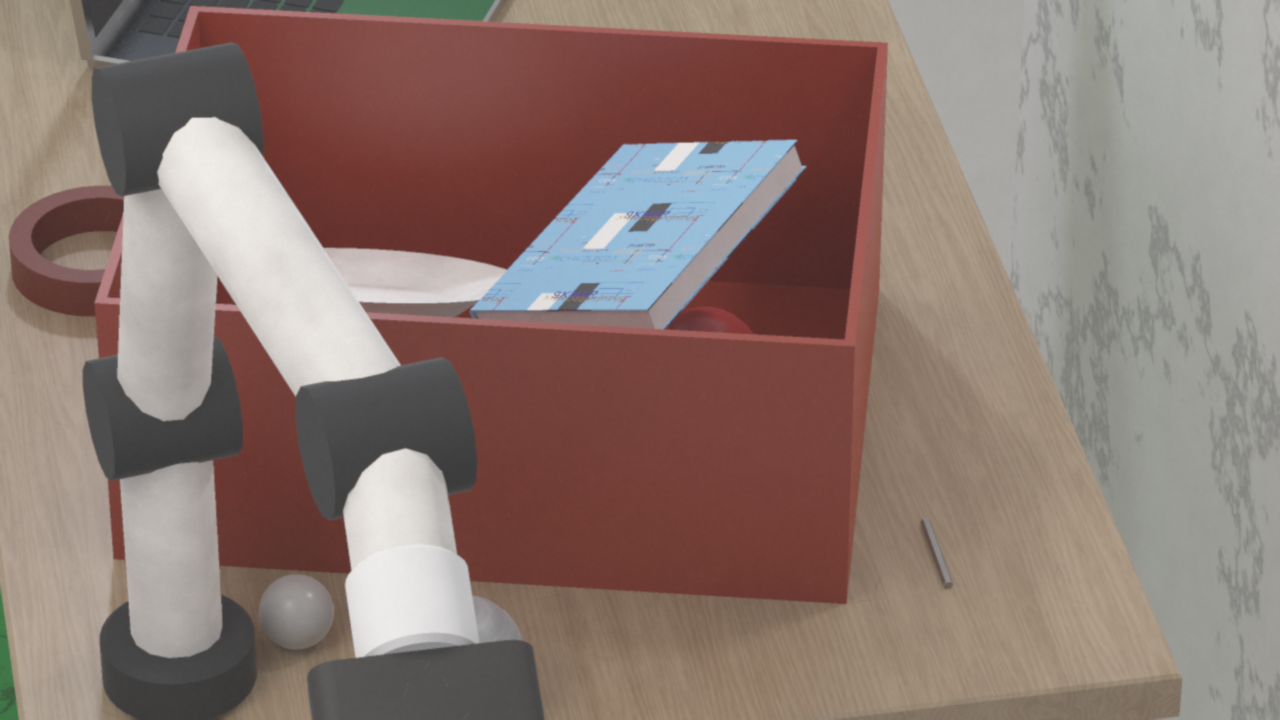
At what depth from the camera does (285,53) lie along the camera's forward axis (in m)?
2.94

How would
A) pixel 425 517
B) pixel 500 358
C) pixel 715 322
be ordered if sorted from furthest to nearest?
pixel 715 322 → pixel 500 358 → pixel 425 517

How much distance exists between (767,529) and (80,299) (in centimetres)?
47.5

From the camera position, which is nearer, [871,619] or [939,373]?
[871,619]

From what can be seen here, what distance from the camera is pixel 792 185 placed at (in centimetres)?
296.0

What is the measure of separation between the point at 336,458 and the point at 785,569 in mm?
512

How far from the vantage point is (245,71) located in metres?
2.41

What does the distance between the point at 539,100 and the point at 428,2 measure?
31.7 centimetres

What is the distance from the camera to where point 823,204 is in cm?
296.6

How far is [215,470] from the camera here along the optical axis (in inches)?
108.21

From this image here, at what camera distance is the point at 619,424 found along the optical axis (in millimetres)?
2705

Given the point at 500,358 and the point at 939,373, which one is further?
the point at 939,373

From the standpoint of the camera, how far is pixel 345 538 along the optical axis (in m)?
2.77

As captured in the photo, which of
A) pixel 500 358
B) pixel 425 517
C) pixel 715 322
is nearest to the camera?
pixel 425 517

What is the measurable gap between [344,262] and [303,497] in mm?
217

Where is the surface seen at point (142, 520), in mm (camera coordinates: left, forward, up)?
(254, 2617, -82)

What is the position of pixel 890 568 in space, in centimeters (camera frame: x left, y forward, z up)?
(-13.6, 278.5, -11.3)

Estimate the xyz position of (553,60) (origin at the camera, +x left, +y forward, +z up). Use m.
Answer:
(0.049, 2.927, 0.171)

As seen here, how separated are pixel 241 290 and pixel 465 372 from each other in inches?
13.73

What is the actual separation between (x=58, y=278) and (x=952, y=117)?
191.4 centimetres

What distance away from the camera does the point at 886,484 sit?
2.85 meters

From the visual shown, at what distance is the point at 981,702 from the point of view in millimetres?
2695
